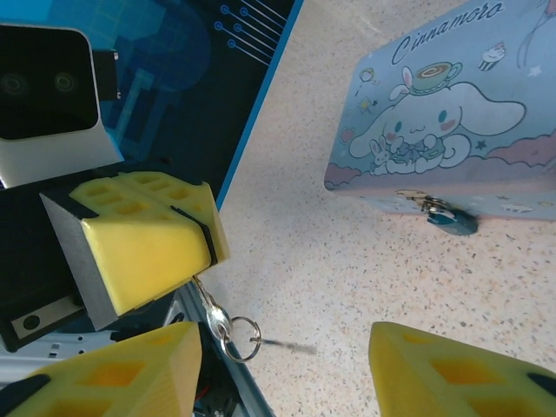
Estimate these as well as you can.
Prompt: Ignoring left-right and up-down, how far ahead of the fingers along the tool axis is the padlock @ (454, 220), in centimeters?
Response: 14.0 centimeters from the fingertips.

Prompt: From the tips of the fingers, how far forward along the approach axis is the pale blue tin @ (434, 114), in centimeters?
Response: 15.2 centimeters from the fingertips.

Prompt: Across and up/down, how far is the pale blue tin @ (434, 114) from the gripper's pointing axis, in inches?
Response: To line the gripper up with the pale blue tin @ (434, 114) in its own frame, it should move 3.8 inches right and 1.3 inches up.

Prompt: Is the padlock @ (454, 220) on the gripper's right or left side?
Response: The answer is right.

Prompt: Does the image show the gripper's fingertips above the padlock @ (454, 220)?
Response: No.

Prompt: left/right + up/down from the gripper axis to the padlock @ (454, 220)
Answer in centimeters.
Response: The sideways and vertical offset from the gripper's axis to the padlock @ (454, 220) is 12.0 centimeters right and 3.7 centimeters down.

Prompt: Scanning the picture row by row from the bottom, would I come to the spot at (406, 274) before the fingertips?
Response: No.

